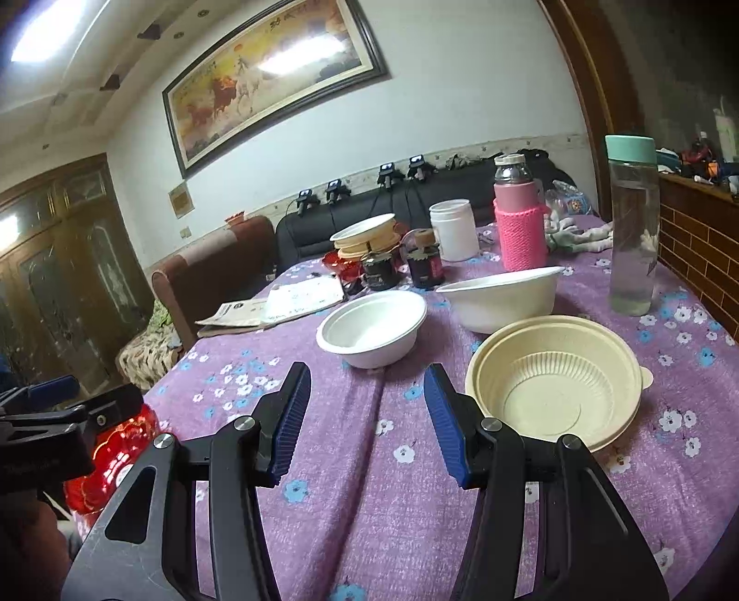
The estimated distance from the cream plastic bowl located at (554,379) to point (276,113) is 2.06 m.
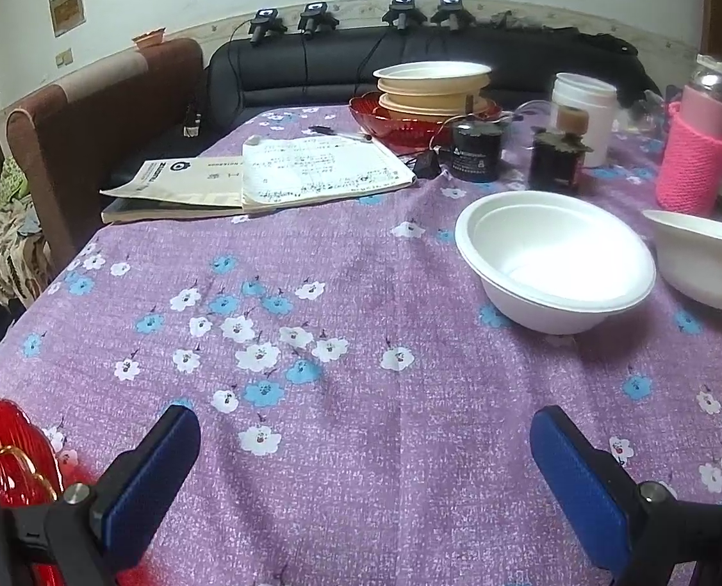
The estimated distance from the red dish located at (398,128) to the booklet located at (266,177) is 0.16 m.
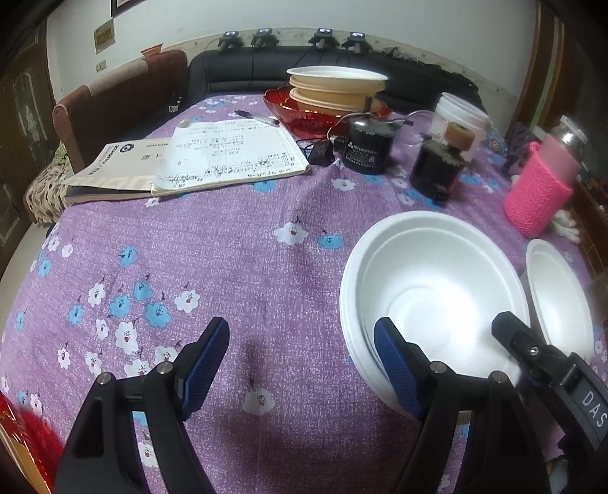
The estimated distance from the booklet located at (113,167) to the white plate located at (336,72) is 0.37 m.
